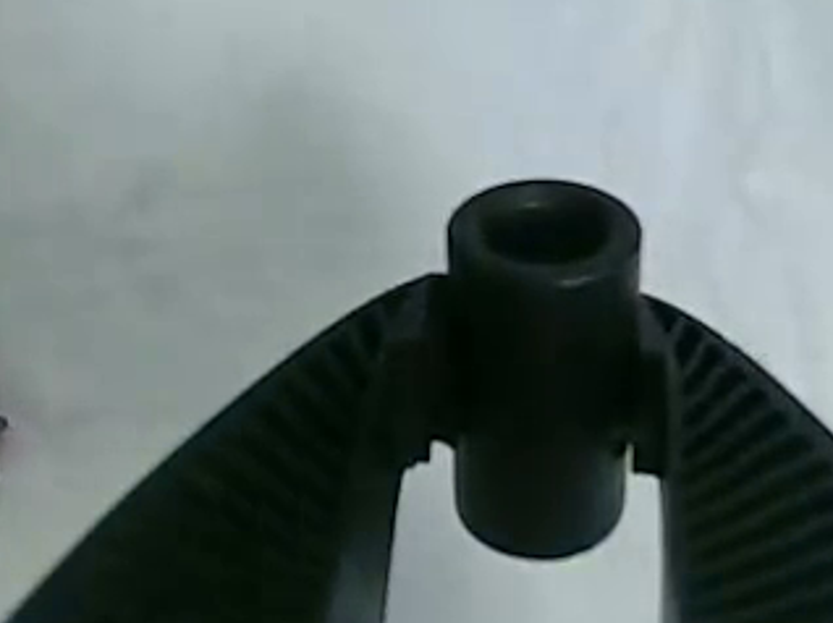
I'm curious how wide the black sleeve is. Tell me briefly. Probably around 2.4 cm.
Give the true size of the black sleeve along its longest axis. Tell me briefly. Around 4.3 cm long.
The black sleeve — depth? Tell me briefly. 12.0 cm or so.
